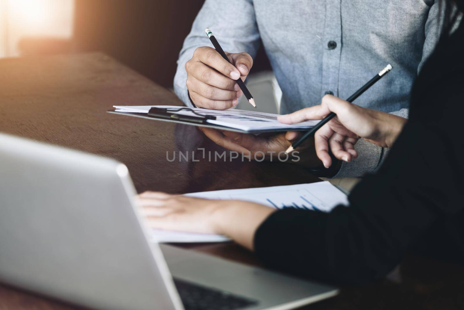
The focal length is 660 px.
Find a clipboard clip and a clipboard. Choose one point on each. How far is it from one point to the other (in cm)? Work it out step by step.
Clipboard clip: pixel (178, 116), depth: about 90.9 cm
Clipboard: pixel (191, 121), depth: about 89.1 cm
Offset in the image plane: about 2.0 cm
Depth offset = 90.9 - 89.1 = 1.8 cm
Distance = sqrt(offset in the image plane^2 + depth offset^2) = sqrt(2.0^2 + 1.8^2) = 2.7 cm
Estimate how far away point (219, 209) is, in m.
0.762
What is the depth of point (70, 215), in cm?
61.8
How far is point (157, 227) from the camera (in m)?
0.755
